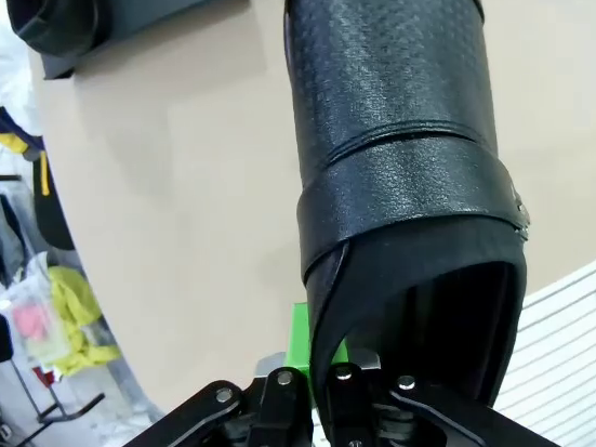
The distance between the lens and point (558, 227) is three hundred thirty-five millimetres.
The distance between the camera and point (82, 185) comes out to three hundred ninety-eight millimetres.
Looking through the camera, point (448, 194) is about ninety-four millimetres away.
The z-distance from the camera to point (199, 169) is three hundred seventy-eight millimetres.
Relative to point (424, 22), point (98, 107) is further back by two hundred seventy-six millimetres.
Straight-line distance, point (199, 169) to point (448, 194): three hundred eighteen millimetres.
From the viewpoint of this photo, point (26, 405) is one thousand five hundred sixty-five millimetres away.
The 3D distance between point (558, 227) and point (82, 185) comes to five hundred eleven millimetres.
